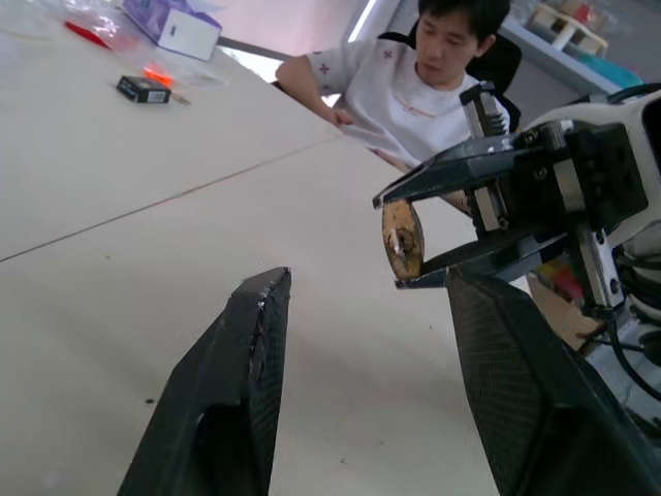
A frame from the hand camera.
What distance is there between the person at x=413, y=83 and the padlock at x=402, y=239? 35.4 inches.
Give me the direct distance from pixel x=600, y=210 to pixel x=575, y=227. 0.4 inches.
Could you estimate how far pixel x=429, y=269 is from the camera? 5.3 inches.
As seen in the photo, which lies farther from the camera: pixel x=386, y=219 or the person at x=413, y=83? The person at x=413, y=83.
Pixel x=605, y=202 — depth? 5.7 inches.
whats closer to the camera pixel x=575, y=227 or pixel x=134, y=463 Pixel x=134, y=463.
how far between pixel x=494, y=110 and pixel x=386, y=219 3.3 inches.
